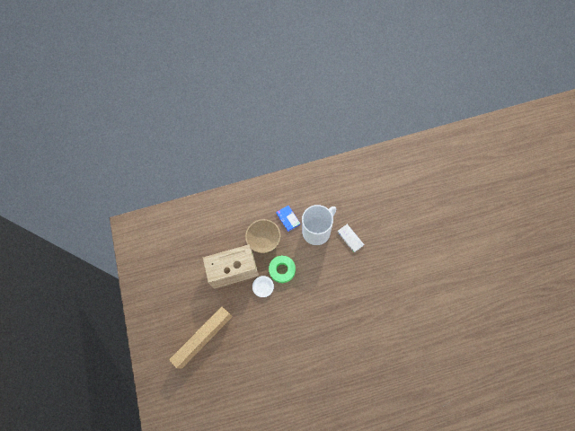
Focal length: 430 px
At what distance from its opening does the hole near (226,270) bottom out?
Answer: Approx. 26 mm.
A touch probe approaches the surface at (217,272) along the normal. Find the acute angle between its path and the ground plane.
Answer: Approx. 90°.
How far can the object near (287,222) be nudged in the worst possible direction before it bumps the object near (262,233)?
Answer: Approx. 27 mm.
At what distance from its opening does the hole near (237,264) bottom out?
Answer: Approx. 20 mm.
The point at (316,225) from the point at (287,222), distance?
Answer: Approx. 80 mm.
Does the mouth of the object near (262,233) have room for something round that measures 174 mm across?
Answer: No.
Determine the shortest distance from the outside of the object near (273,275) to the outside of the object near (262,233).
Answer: Approx. 21 mm.
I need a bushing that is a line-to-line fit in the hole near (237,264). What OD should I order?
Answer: Approx. 20 mm.
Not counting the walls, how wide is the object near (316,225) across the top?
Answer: Approx. 74 mm.
